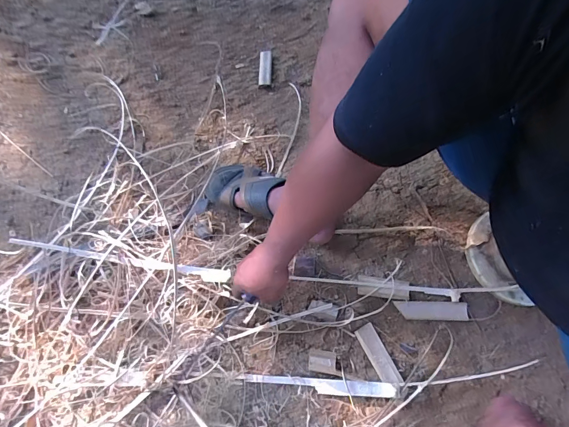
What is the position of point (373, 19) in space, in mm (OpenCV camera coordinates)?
(103, -226, 399)

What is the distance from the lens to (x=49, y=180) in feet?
2.426

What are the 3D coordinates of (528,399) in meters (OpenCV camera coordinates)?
(0.451, 0.345, 0.632)

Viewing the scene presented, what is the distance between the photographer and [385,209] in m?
0.726

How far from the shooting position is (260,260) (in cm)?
52.3

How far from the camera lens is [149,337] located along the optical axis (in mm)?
626

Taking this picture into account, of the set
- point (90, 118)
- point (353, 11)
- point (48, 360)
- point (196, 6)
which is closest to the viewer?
point (353, 11)

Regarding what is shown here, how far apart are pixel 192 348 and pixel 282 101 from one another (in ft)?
1.900

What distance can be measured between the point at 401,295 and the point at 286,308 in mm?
228

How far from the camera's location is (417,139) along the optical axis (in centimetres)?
29.3

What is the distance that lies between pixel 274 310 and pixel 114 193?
1.330 ft

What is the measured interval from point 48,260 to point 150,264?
20.8cm

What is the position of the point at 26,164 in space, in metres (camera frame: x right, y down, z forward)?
(-0.575, -0.109, 0.750)

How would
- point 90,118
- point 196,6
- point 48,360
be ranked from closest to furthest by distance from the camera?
point 48,360, point 90,118, point 196,6

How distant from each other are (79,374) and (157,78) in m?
0.667

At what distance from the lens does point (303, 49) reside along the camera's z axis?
90.3 centimetres

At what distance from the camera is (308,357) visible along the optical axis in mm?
635

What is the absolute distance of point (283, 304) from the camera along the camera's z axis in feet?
2.193

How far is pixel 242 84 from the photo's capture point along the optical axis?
838 mm

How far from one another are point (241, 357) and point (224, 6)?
0.911 meters

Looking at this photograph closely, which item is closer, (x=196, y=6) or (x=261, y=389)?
(x=261, y=389)

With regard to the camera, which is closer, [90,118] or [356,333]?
[356,333]

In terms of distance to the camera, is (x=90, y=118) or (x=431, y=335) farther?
(x=90, y=118)
